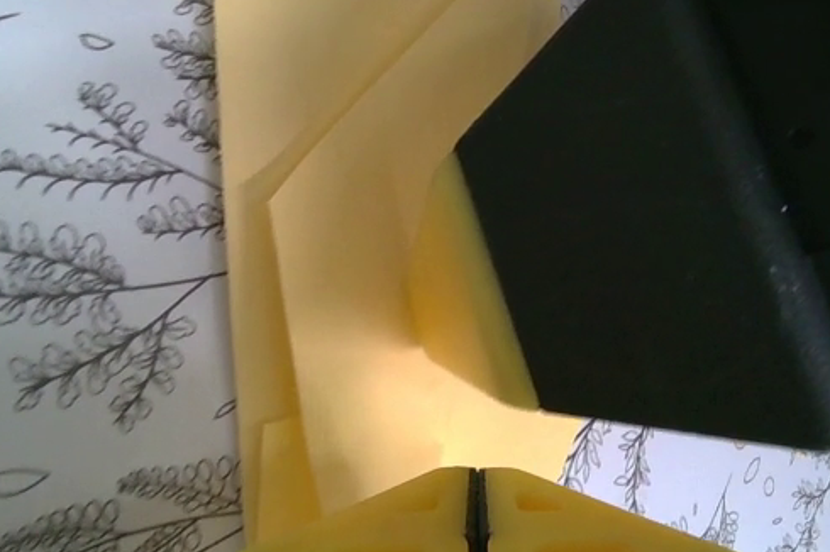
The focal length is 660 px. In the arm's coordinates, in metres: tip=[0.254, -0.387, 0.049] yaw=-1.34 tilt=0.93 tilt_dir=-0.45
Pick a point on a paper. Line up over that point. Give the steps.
Paper: at (370, 31)
Going straight down, the gripper lands at: (367, 480)
Error right in the picture ≈ -0.002 m
Error up in the picture ≈ 0.087 m
Picture right, in the arm's axes = (cos(yaw), sin(yaw)) = (cos(-1.34), sin(-1.34)) = (0.229, -0.973)
Picture up, in the arm's axes = (-sin(yaw), cos(yaw)) = (0.973, 0.229)
Move = error right * picture right + error up * picture up = -0.002 * (0.229, -0.973) + 0.087 * (0.973, 0.229) = (0.084, 0.022) m
New position = tip + move = (0.254, -0.387) + (0.084, 0.022) = (0.338, -0.365) m
Length of the move = sqrt(0.084^2 + 0.022^2) = 0.087 m
Lined up to begin with (within 0.02 m)? 0.087 >= 0.02, so no
